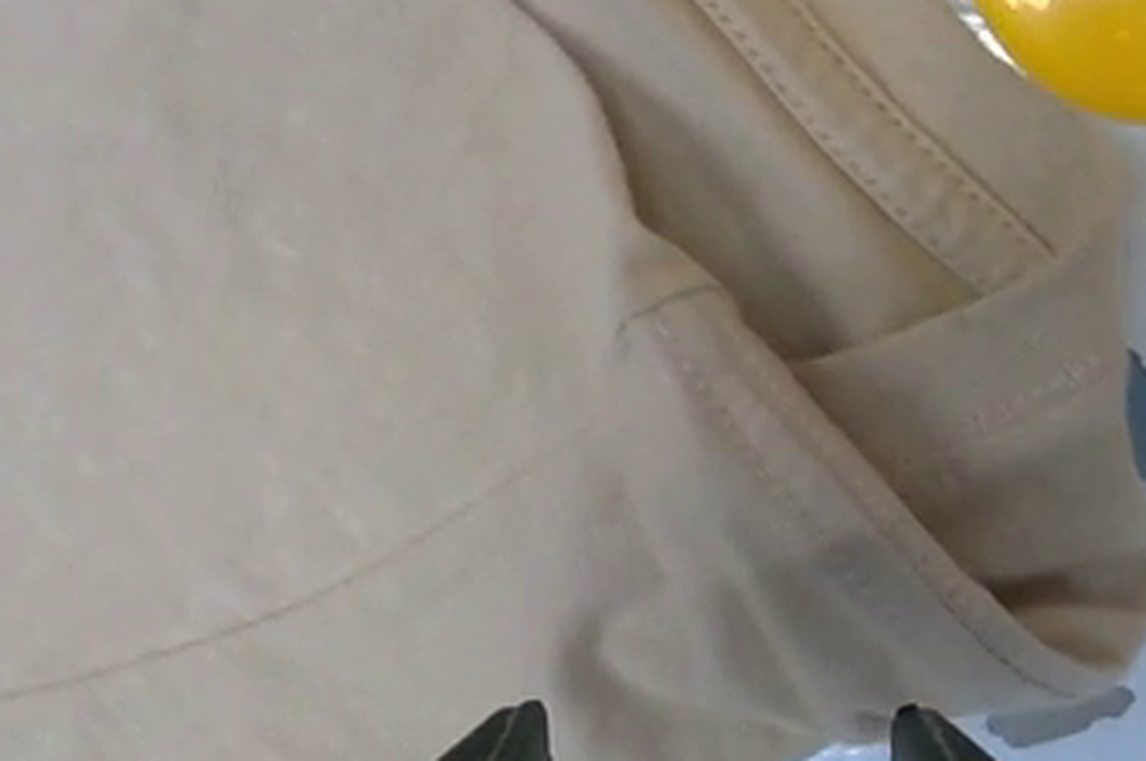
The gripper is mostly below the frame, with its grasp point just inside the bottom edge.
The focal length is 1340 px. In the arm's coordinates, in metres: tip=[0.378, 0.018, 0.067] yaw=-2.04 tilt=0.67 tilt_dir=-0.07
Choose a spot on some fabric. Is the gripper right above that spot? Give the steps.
Fabric: at (287, 270)
Going straight down, the gripper lands at: (804, 637)
Gap right in the image: about -0.085 m
Gap up in the image: about 0.050 m
Image right, in the arm's axes = (cos(yaw), sin(yaw)) = (cos(-2.04), sin(-2.04)) = (-0.452, -0.892)
Image up, in the arm's axes = (-sin(yaw), cos(yaw)) = (0.892, -0.452)
Move = gap right * image right + gap up * image up = -0.085 * (-0.452, -0.892) + 0.050 * (0.892, -0.452) = (0.083, 0.053) m
Target = tip + move = (0.378, 0.018) + (0.083, 0.053) = (0.461, 0.071) m
Length of the move = sqrt(0.083^2 + 0.053^2) = 0.098 m
Lined up (within 0.02 m)? 0.098 >= 0.02, so no
